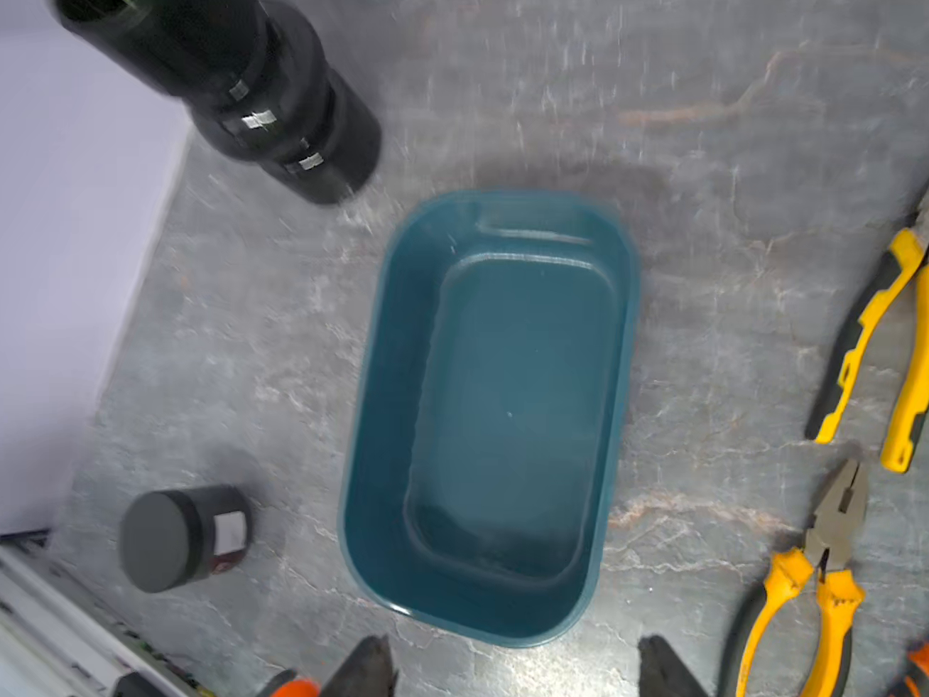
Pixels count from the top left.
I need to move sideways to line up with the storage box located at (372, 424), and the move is 9.0cm left.
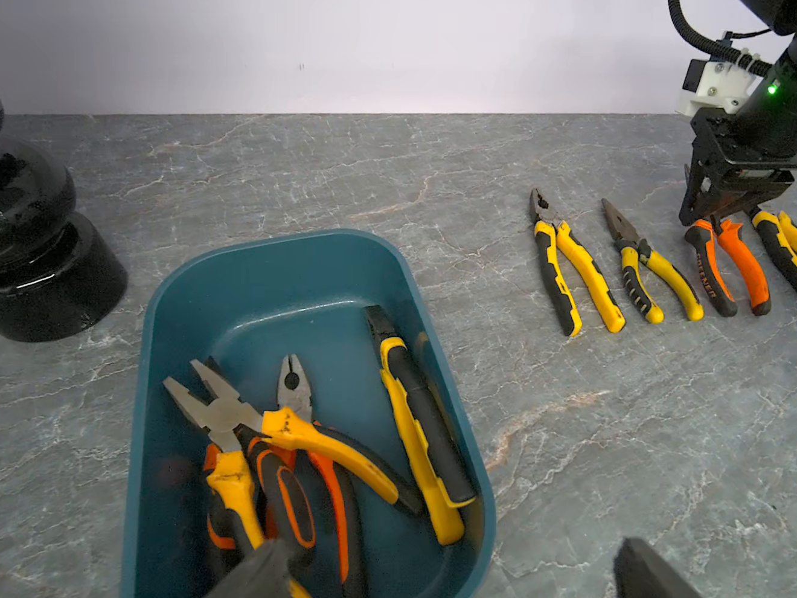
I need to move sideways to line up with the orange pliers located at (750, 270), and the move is 29.2cm right.
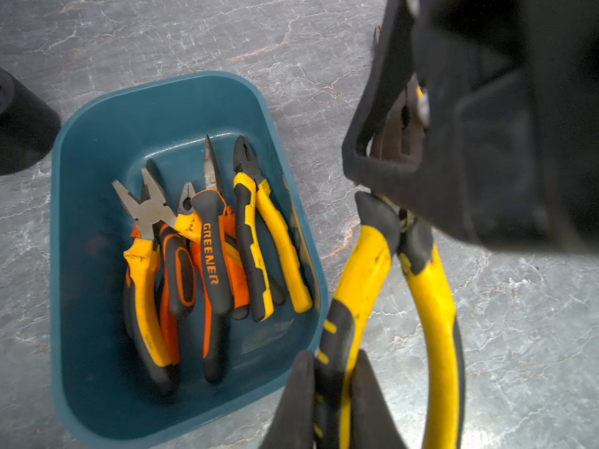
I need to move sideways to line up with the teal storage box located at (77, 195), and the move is 18.8cm left.
